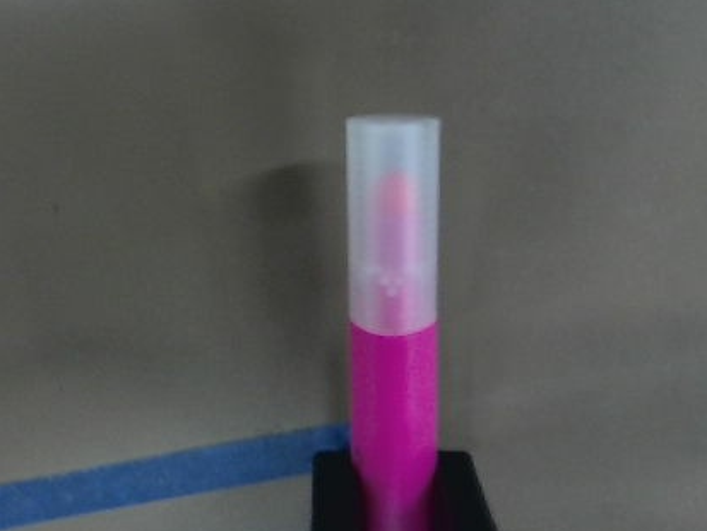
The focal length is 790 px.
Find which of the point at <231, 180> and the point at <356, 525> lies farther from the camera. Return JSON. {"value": "point at <231, 180>"}
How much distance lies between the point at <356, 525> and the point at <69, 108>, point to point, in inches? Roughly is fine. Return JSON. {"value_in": 4}
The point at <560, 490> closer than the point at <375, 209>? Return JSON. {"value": false}
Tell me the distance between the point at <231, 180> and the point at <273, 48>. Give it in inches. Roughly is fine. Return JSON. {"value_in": 1}
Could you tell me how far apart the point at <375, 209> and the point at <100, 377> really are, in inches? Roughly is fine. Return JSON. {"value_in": 3}
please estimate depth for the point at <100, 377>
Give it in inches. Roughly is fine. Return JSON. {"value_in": 7}
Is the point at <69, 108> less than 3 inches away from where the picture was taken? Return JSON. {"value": false}
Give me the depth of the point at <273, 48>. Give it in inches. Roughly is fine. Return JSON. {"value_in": 6}
